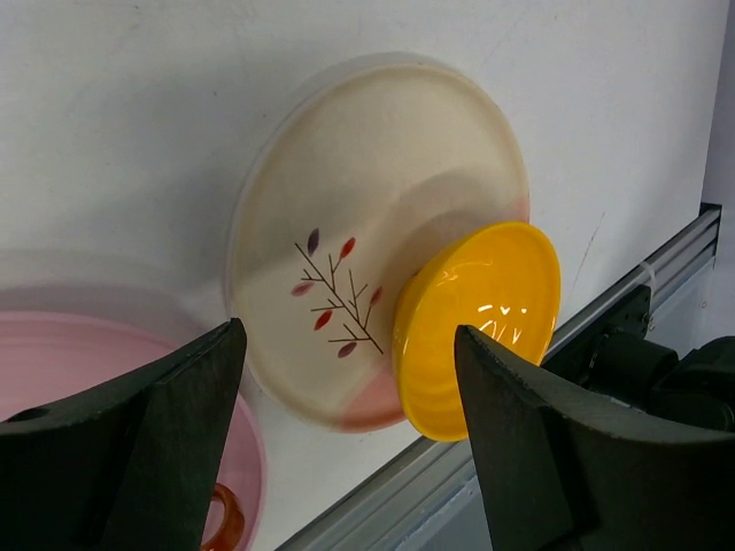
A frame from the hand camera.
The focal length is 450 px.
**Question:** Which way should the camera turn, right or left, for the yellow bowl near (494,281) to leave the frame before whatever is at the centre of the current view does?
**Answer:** Left.

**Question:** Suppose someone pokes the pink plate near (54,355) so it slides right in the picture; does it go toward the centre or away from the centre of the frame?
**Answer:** Toward the centre.

